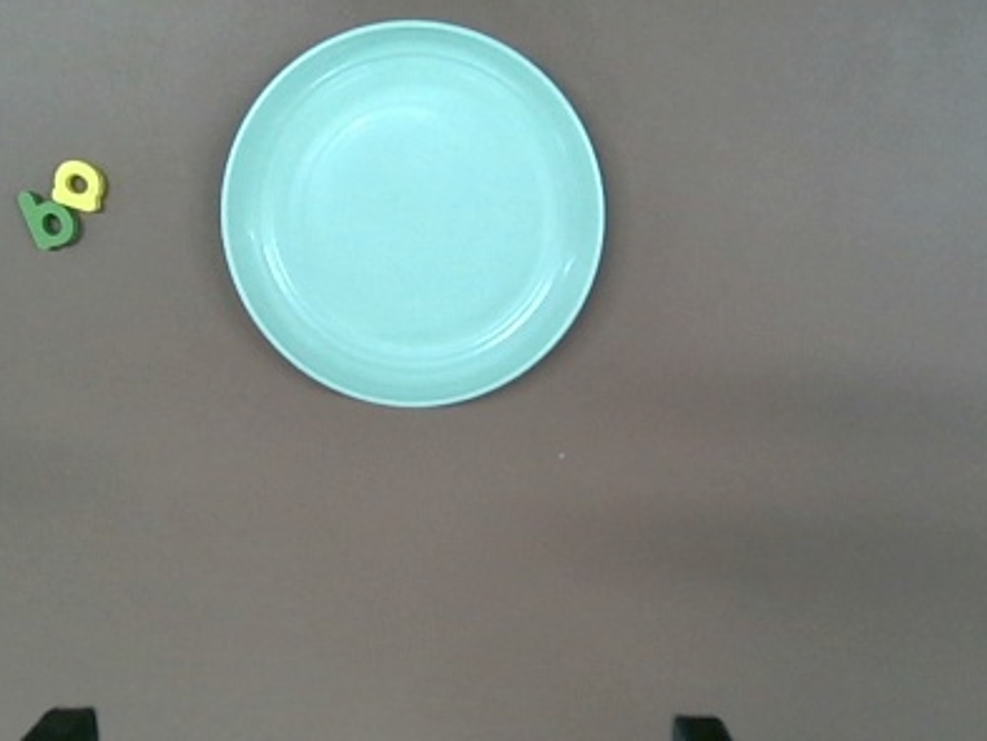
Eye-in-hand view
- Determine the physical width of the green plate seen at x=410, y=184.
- Best guess: 198 millimetres.
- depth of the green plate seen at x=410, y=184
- 514 millimetres.
